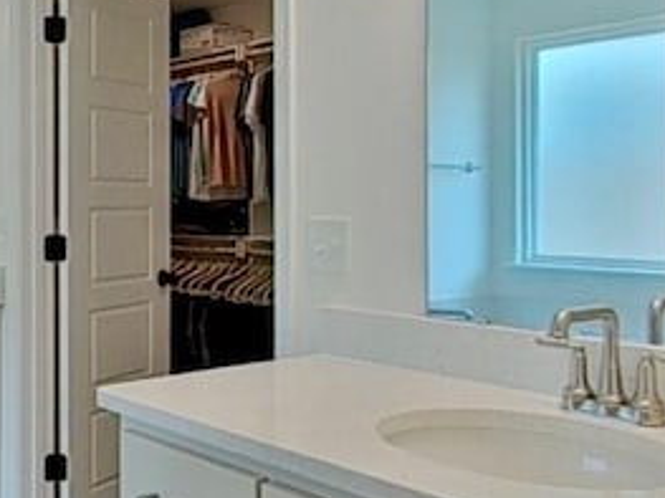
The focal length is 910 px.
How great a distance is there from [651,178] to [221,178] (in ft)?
9.40

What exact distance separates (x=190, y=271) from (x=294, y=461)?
3.42 metres

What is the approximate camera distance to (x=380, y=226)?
1863 millimetres

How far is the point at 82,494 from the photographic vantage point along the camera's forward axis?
302 cm

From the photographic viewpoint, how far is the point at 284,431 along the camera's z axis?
50.7 inches

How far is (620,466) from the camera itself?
1.35 meters

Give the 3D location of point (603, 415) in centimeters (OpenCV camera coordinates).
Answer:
(38, 24, 141)

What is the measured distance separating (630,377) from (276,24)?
3.35 feet

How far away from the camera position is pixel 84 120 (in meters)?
2.98

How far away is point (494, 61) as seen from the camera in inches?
70.3

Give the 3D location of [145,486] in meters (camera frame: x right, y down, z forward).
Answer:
(-0.30, 0.38, 1.46)

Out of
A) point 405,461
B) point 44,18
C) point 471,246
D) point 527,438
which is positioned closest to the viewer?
point 405,461

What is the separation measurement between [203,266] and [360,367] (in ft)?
9.28

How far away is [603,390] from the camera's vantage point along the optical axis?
1.44 m

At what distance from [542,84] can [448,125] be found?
19 cm

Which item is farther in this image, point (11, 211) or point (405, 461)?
point (11, 211)

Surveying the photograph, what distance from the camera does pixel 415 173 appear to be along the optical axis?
182cm

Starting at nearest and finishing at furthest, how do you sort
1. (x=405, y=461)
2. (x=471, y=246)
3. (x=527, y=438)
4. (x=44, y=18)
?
(x=405, y=461) < (x=527, y=438) < (x=471, y=246) < (x=44, y=18)

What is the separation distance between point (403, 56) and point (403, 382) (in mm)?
638

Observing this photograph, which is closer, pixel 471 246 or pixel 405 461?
pixel 405 461

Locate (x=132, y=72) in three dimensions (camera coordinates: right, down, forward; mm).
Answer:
(-719, -638, 3188)

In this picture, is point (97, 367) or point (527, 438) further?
point (97, 367)

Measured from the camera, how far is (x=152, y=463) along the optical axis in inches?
56.9
